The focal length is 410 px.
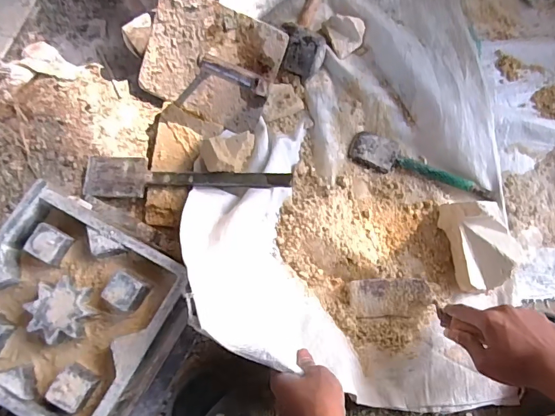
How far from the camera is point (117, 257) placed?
1.770ft

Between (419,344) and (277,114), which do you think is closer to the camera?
(419,344)

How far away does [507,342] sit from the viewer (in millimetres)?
439

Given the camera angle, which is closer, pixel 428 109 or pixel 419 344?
pixel 419 344

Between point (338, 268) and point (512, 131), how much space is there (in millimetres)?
363

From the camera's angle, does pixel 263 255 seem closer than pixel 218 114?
Yes

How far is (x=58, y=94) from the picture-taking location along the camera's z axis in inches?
28.50

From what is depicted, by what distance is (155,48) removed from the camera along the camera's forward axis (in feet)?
2.26

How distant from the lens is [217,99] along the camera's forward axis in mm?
681

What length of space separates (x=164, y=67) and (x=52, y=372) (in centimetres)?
46.5

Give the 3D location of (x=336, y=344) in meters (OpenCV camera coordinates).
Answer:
(0.082, 0.186, 0.544)

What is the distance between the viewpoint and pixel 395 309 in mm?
584

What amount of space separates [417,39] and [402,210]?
0.963 ft

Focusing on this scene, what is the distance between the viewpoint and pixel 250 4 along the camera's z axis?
0.68m

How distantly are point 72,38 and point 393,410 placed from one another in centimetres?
78.4

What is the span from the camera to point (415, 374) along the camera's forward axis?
56.0 centimetres

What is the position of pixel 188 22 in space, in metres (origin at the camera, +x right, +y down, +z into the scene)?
(-0.131, -0.282, 0.666)

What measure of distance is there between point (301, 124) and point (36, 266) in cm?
42.9

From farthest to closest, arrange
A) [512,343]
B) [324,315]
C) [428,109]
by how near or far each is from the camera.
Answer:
[428,109] > [324,315] > [512,343]

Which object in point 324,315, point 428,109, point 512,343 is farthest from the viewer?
point 428,109

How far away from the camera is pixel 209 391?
1.893 ft

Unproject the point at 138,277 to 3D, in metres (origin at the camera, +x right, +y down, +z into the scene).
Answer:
(-0.170, 0.088, 0.532)

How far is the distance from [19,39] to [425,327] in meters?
0.80
